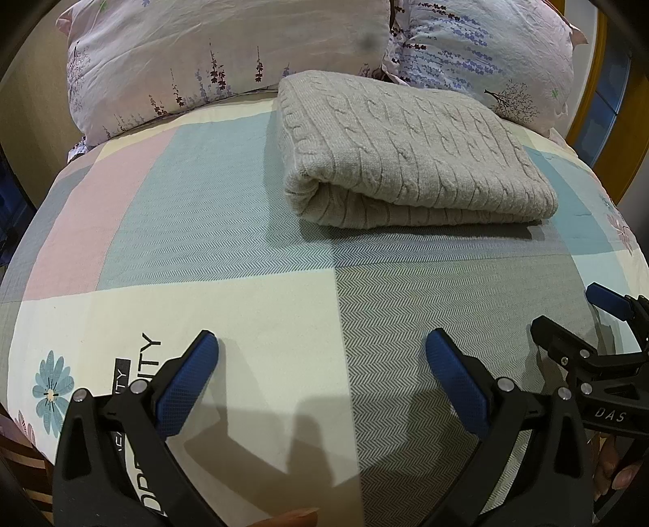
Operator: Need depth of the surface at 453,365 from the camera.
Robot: ~82 millimeters
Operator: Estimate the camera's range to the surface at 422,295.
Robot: ~126 millimeters
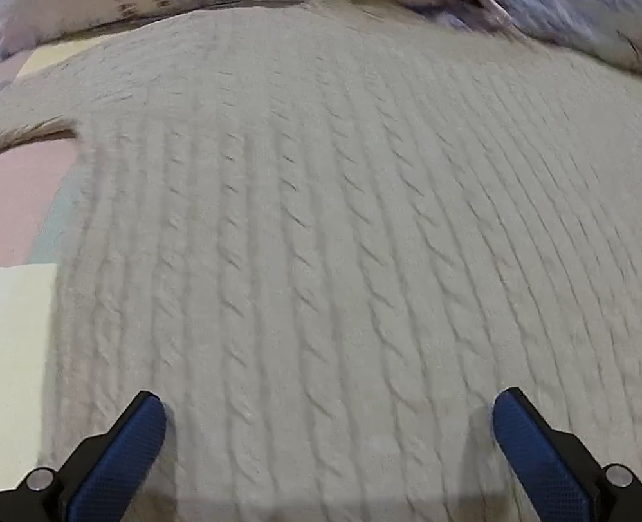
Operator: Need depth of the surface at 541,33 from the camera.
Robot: ~349 millimeters
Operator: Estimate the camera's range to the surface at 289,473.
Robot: ~102 millimeters
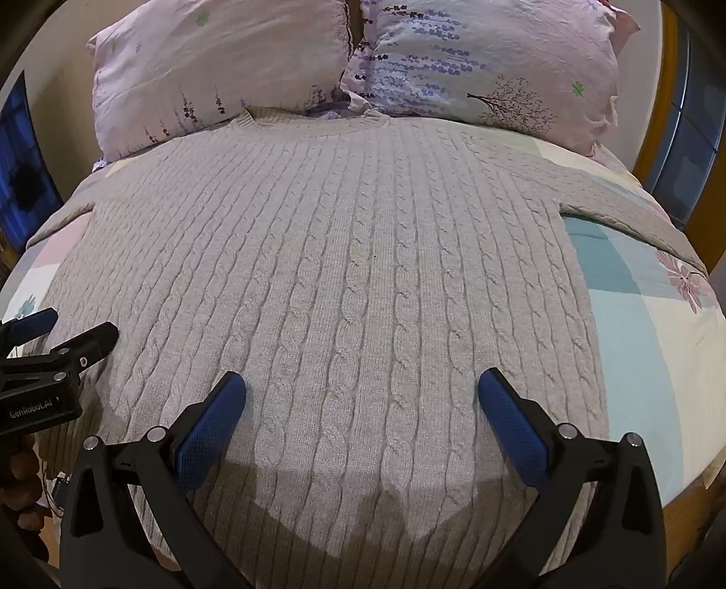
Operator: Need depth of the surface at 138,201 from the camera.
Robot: ~219 millimeters
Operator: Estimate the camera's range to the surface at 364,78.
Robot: ~345 millimeters
